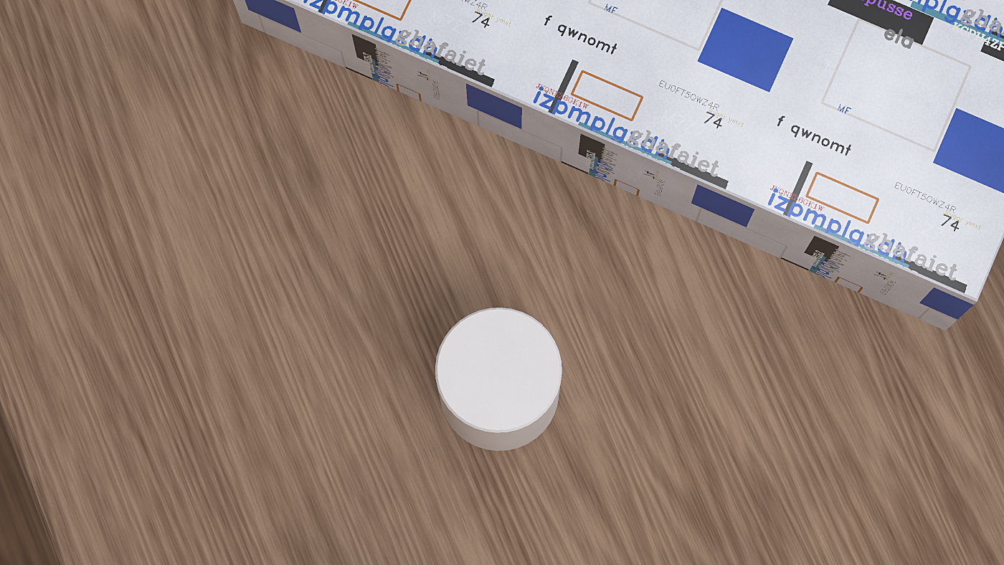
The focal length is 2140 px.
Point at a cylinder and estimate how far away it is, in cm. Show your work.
Position in the image: (498, 378)
Edge pixels: (436, 379), (561, 379)
Size in pixels = 561 - 436 = 125 px
True size ≈ 4.4 cm
Distance from the camera = focal length * true size / size in pixels = 2140 * 4.4 / 125 = 75.3 cm
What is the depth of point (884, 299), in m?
0.80
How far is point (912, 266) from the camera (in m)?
0.76
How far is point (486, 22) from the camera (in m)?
0.77
